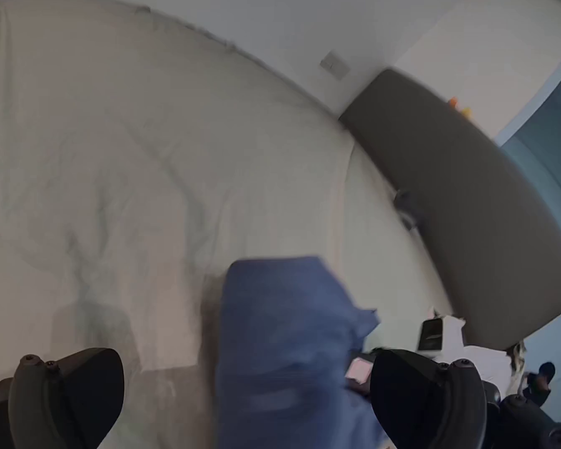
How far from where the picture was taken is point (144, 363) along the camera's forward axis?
0.358ft

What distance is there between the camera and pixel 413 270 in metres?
0.54

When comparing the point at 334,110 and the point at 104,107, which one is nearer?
the point at 104,107

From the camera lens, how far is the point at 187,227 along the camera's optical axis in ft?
0.63

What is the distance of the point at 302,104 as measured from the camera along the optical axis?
0.88 metres

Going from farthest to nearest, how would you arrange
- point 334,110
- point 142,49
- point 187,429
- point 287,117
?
point 334,110, point 287,117, point 142,49, point 187,429

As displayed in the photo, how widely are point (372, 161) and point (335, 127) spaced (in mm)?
252

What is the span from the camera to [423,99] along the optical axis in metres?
0.94

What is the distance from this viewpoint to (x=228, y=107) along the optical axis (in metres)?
0.40

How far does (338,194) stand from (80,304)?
449 mm

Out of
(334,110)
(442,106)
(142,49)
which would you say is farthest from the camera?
(334,110)

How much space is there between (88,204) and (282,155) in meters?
0.32

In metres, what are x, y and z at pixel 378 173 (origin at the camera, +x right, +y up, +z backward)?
(0.441, 0.230, -0.998)

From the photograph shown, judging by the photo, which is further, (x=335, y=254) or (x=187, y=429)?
(x=335, y=254)

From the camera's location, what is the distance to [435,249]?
765 mm

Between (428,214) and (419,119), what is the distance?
1.554 feet

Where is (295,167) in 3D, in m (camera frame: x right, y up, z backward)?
(0.027, 0.100, -0.410)

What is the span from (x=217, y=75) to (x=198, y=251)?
0.51 meters

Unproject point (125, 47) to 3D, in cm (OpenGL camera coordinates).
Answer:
(-30.0, 37.5, -32.7)

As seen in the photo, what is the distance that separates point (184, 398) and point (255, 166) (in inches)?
11.32

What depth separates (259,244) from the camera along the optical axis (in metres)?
0.24

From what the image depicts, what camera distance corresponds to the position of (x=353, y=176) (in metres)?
0.65

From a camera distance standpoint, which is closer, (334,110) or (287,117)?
(287,117)
